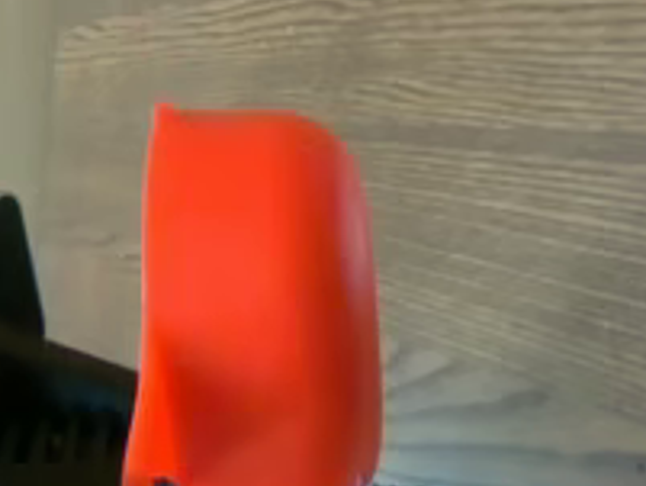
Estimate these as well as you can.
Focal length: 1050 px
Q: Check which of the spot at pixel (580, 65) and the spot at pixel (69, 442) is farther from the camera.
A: spot at pixel (580, 65)
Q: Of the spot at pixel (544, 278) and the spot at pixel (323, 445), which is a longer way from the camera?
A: spot at pixel (544, 278)
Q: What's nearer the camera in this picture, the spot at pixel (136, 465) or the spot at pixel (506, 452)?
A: spot at pixel (136, 465)
